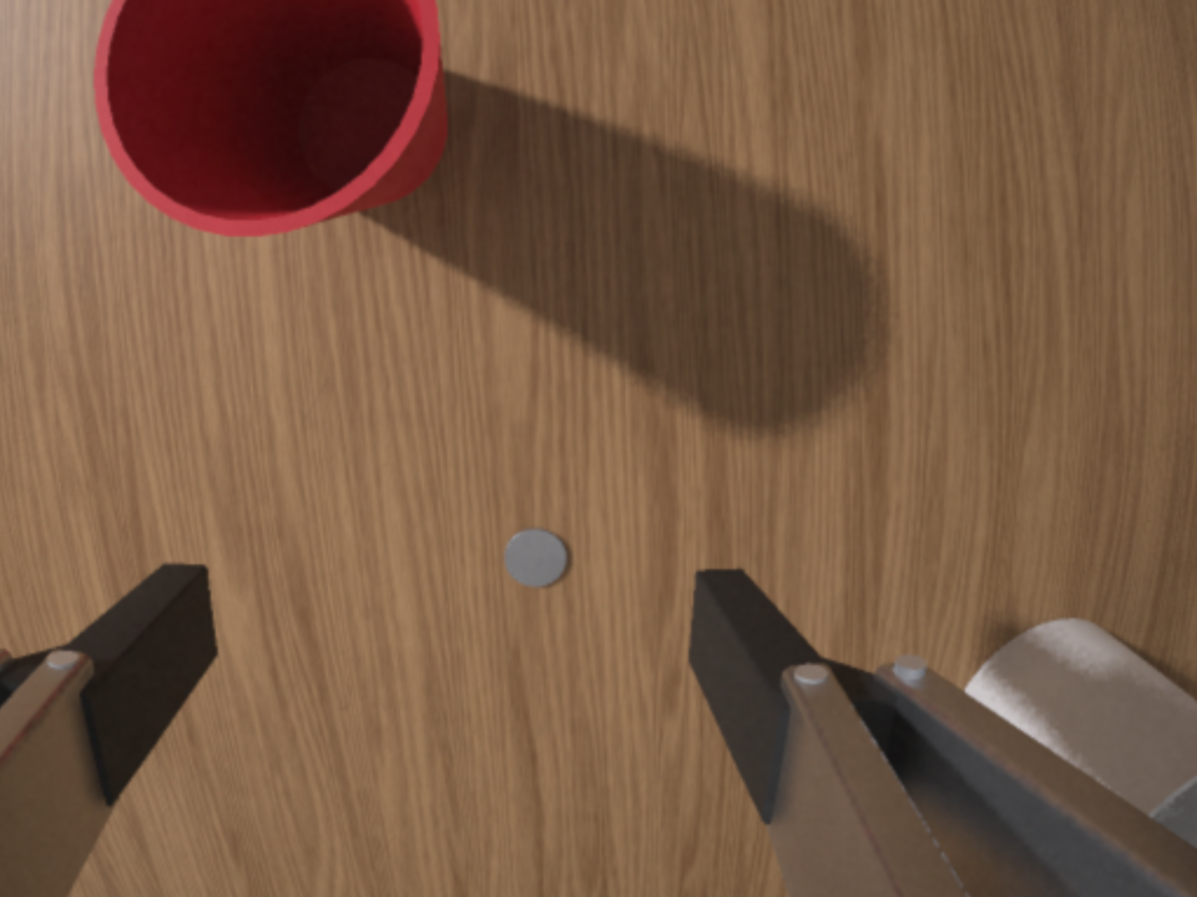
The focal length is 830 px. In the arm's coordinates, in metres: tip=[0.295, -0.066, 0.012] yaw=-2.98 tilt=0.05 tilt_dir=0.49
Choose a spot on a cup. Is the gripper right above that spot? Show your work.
Cup: at (272, 64)
Spot straight below the gripper: (486, 467)
Gap right in the picture ≈ -0.055 m
Gap up in the picture ≈ 0.118 m
Picture right, in the arm's axes = (cos(yaw), sin(yaw)) = (cos(-2.98), sin(-2.98)) = (-0.987, -0.161)
Picture up, in the arm's axes = (-sin(yaw), cos(yaw)) = (0.161, -0.987)
Move = gap right · picture right + gap up · picture up = -0.055 · (-0.987, -0.161) + 0.118 · (0.161, -0.987) = (0.073, -0.108) m
Target = tip + move = (0.295, -0.066) + (0.073, -0.108) = (0.368, -0.174) m
Distance to move = √(0.073² + (-0.108)²) = 0.130 m
Lined up (within 0.02 m)? 0.130 ≥ 0.02, so no
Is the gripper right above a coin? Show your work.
Coin: at (535, 556)
Spot straight below the gripper: (486, 467)
Gap right in the picture ≈ 0.016 m
Gap up in the picture ≈ -0.029 m
Picture right, in the arm's axes = (cos(yaw), sin(yaw)) = (cos(-2.98), sin(-2.98)) = (-0.987, -0.161)
Picture up, in the arm's axes = (-sin(yaw), cos(yaw)) = (0.161, -0.987)
Move = gap right · picture right + gap up · picture up = 0.016 · (-0.987, -0.161) + (-0.029) · (0.161, -0.987) = (-0.020, 0.026) m
Target = tip + move = (0.295, -0.066) + (-0.020, 0.026) = (0.275, -0.040) m
Distance to move = √((-0.020)² + 0.026²) = 0.033 m
Lined up (within 0.02 m)? 0.033 ≥ 0.02, so no
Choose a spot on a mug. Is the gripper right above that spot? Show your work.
Mug: at (1134, 736)
Spot straight below the gripper: (486, 467)
Gap right in the picture ≈ 0.198 m
Gap up in the picture ≈ -0.068 m
Picture right, in the arm's axes = (cos(yaw), sin(yaw)) = (cos(-2.98), sin(-2.98)) = (-0.987, -0.161)
Picture up, in the arm's axes = (-sin(yaw), cos(yaw)) = (0.161, -0.987)
Move = gap right · picture right + gap up · picture up = 0.198 · (-0.987, -0.161) + (-0.068) · (0.161, -0.987) = (-0.206, 0.035) m
Target = tip + move = (0.295, -0.066) + (-0.206, 0.035) = (0.089, -0.031) m
Distance to move = √((-0.206)² + 0.035²) = 0.209 m
Lined up (within 0.02 m)? 0.209 ≥ 0.02, so no
